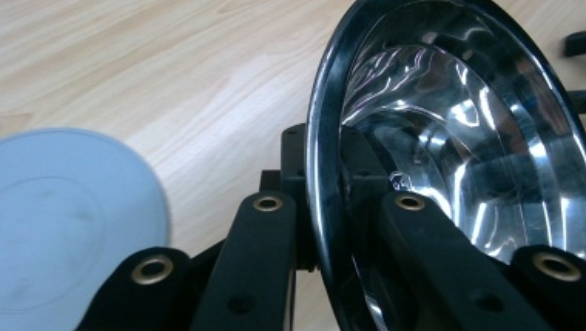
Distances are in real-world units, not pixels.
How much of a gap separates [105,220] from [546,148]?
0.262 m

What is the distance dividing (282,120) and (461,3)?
0.513 feet

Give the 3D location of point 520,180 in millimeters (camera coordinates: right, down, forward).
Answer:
(117, 8, 169)

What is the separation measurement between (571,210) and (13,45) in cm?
39.3

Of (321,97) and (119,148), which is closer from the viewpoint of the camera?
(321,97)

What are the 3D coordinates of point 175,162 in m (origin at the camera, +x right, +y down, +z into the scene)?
(-0.087, -0.002, 0.247)

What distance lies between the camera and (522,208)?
0.549 ft

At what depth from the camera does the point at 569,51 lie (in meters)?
0.322

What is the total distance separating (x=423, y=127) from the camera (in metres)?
0.175

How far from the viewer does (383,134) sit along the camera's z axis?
0.559ft

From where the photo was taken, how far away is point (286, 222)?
73 mm

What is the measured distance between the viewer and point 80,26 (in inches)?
11.14

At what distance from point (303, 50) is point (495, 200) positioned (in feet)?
0.657

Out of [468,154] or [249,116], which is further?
[249,116]

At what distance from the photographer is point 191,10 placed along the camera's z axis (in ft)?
0.990

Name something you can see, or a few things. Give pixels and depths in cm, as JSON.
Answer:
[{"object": "plate", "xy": [50, 217], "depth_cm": 21.9}, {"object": "bowl", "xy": [474, 148], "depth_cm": 17.5}]

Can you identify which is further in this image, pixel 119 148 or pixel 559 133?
pixel 119 148

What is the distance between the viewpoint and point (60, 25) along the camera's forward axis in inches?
11.07
